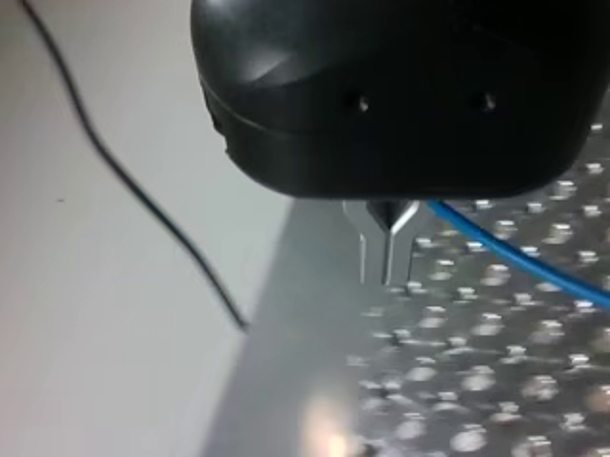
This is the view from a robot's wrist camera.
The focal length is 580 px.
The estimated depth of the spot at pixel (65, 374) from the camera is 9.8 inches.
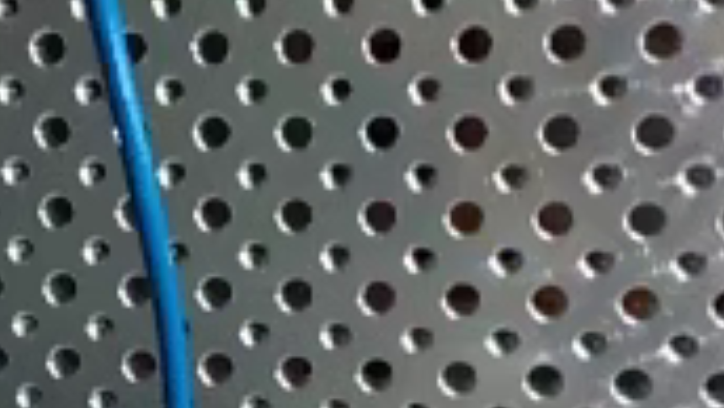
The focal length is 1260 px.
The estimated depth of the spot at pixel (448, 351) from the camera is 12.3 inches.
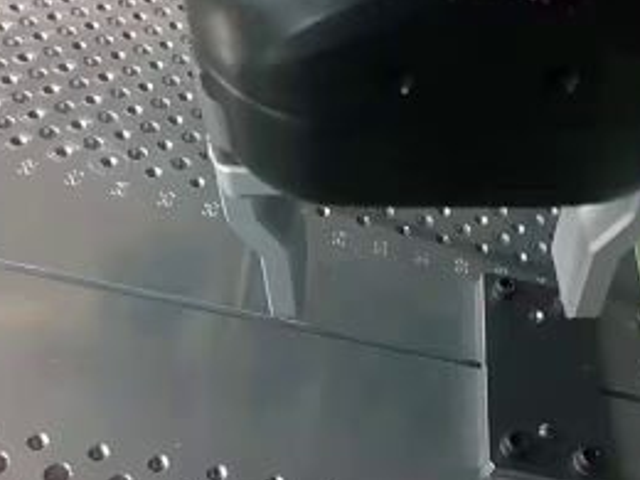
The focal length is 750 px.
The estimated depth of the spot at pixel (321, 284) from the camera is 12.9 inches.
